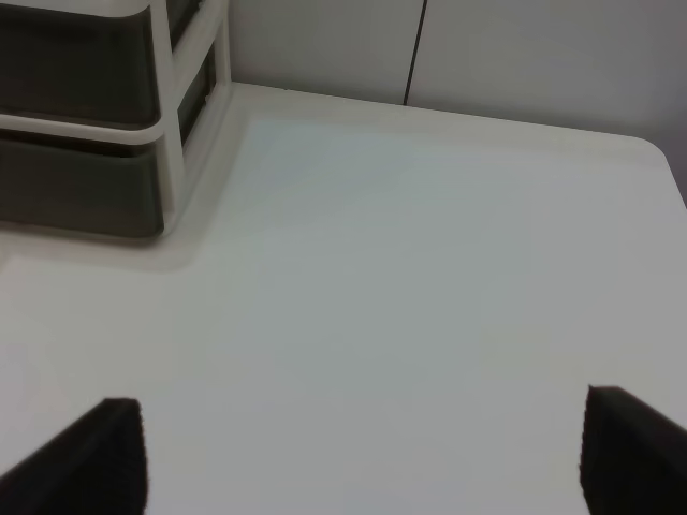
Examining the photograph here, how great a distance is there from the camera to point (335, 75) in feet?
2.21

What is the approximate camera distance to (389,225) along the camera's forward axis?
0.54 meters

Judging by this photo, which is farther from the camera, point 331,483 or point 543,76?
point 543,76

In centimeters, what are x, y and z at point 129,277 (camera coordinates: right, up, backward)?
(-15.4, -1.3, -46.8)

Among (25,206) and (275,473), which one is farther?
(25,206)

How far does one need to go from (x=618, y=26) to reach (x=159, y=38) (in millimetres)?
434

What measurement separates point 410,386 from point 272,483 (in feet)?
0.37

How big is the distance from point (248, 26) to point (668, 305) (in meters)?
0.45

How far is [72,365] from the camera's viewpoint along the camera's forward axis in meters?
0.41

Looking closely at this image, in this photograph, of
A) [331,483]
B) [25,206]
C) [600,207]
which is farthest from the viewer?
[600,207]

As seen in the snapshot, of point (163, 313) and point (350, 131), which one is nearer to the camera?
point (163, 313)

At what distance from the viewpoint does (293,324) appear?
18.02 inches

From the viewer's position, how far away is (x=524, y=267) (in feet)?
1.73

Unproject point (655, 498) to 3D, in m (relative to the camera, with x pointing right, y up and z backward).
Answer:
(0.044, -0.034, -0.094)

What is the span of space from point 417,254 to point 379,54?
24.1cm

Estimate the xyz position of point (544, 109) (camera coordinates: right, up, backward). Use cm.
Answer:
(20.7, 15.5, -68.6)

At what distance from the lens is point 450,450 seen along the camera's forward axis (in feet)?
1.33

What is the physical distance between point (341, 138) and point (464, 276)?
190 millimetres

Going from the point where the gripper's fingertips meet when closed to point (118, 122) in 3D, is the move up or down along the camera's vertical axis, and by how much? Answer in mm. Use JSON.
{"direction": "up", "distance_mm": 117}

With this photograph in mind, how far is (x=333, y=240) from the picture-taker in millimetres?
519

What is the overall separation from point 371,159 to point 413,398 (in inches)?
9.85

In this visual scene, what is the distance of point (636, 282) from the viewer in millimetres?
531

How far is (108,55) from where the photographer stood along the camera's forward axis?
1.277 ft

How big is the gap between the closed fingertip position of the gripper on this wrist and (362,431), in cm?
29.7

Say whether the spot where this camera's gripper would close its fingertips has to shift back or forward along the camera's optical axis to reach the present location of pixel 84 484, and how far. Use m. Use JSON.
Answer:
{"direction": "back", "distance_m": 0.025}

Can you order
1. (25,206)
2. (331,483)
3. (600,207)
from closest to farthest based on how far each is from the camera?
(331,483)
(25,206)
(600,207)

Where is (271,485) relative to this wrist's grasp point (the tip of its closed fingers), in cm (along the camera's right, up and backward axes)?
(-4.5, -10.0, -25.7)
